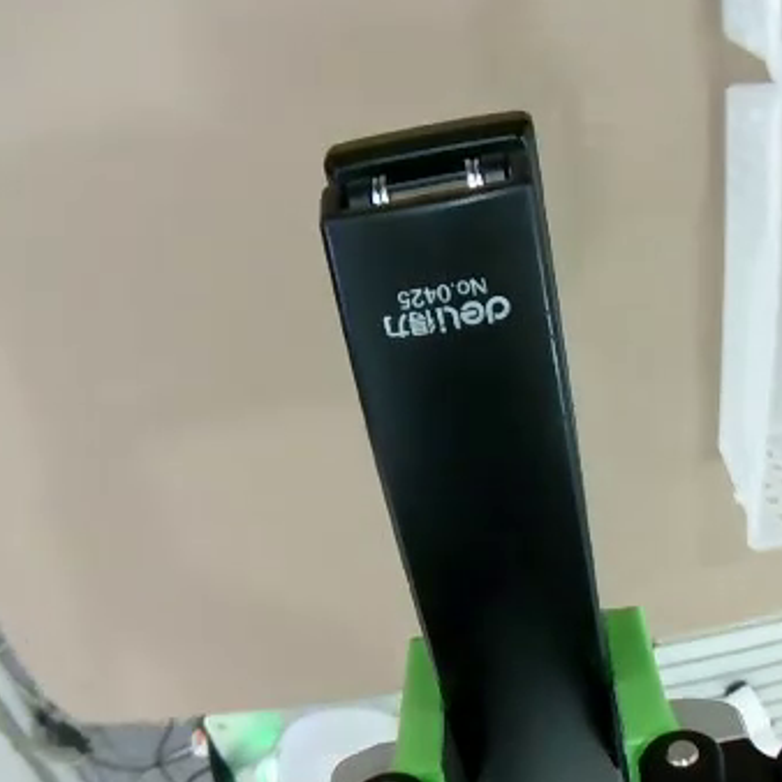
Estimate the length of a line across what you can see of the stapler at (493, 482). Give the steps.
Physical size ≈ 2.6 cm
Endpoints: (385, 498), (580, 470)
Size in pixels = √((580 - 385)² + (498 - 470)²) = 197 px
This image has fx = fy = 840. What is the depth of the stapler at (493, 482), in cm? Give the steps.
Depth = focal length × physical size / size in pixels = 840 × 2.6 / 197 = 11.1 cm
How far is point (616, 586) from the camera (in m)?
0.485
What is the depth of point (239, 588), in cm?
44.9
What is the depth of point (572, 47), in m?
0.322
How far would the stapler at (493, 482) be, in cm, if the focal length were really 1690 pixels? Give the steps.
Depth = focal length × physical size / size in pixels = 1690 × 2.6 / 197 = 22.3 cm
